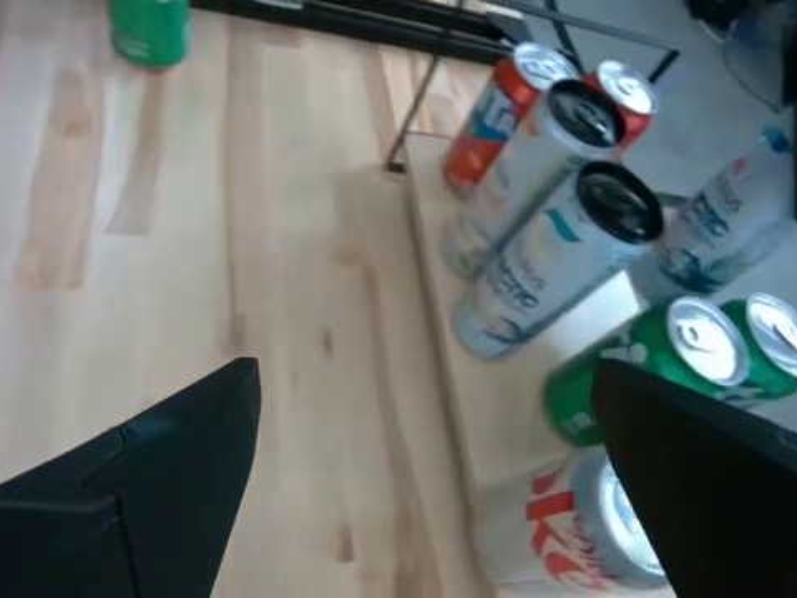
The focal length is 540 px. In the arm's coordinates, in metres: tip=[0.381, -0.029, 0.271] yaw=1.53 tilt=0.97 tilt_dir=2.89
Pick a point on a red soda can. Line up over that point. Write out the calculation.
Red soda can: pixel (535, 67)
Where the gripper would land: (280, 559)
Gap right in the picture ~ 0.127 m
Gap up in the picture ~ 0.302 m
Picture right, in the arm's axes = (cos(yaw), sin(yaw)) = (cos(1.53), sin(1.53)) = (0.041, 0.999)
Picture up, in the arm's axes = (-sin(yaw), cos(yaw)) = (-0.999, 0.041)
Move = gap right * picture right + gap up * picture up = 0.127 * (0.041, 0.999) + 0.302 * (-0.999, 0.041) = (-0.296, 0.139) m
Target = tip + move = (0.381, -0.029) + (-0.296, 0.139) = (0.085, 0.110) m
Distance to move = sqrt((-0.296)**2 + 0.139**2) = 0.327 m
Lined up before moving (within 0.02 m)? 0.327 >= 0.02, so no
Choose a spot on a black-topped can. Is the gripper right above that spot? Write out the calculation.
Black-topped can: pixel (595, 226)
Where the gripper would land: (280, 559)
Gap right in the picture ~ 0.118 m
Gap up in the picture ~ 0.131 m
Picture right, in the arm's axes = (cos(yaw), sin(yaw)) = (cos(1.53), sin(1.53)) = (0.041, 0.999)
Picture up, in the arm's axes = (-sin(yaw), cos(yaw)) = (-0.999, 0.041)
Move = gap right * picture right + gap up * picture up = 0.118 * (0.041, 0.999) + 0.131 * (-0.999, 0.041) = (-0.126, 0.123) m
Target = tip + move = (0.381, -0.029) + (-0.126, 0.123) = (0.255, 0.094) m
Distance to move = sqrt((-0.126)**2 + 0.123**2) = 0.176 m
Lined up (within 0.02 m)? 0.176 >= 0.02, so no
